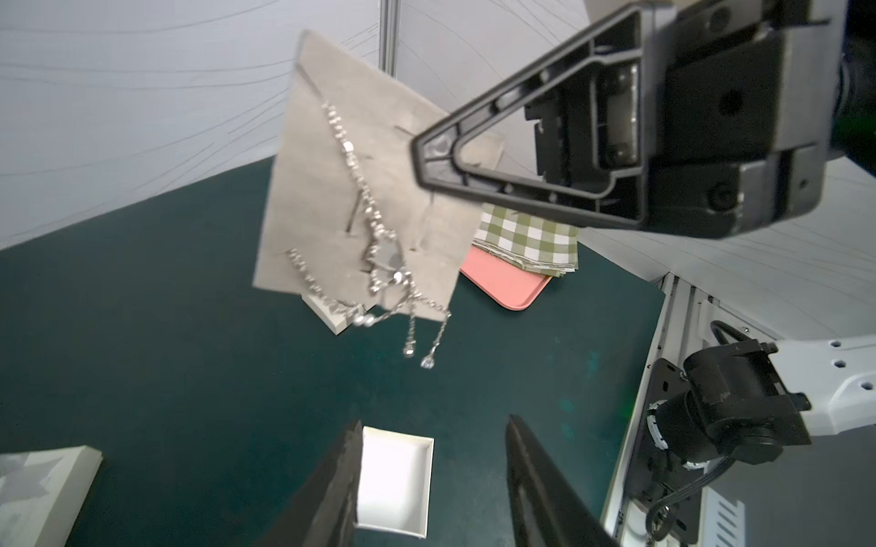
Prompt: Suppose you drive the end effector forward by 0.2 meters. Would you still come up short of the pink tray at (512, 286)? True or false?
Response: True

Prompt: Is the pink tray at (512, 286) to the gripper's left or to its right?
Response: From the hand's current position, the pink tray at (512, 286) is to the right.

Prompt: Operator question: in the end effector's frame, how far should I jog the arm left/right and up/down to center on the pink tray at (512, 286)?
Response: To line the gripper up with the pink tray at (512, 286) in its own frame, it should move 0.125 meters to the right and 0.162 meters down.

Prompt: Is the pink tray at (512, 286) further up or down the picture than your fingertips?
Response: The pink tray at (512, 286) is further up in the picture.

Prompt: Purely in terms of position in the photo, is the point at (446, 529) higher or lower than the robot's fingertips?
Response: The point at (446, 529) is lower in the photo.

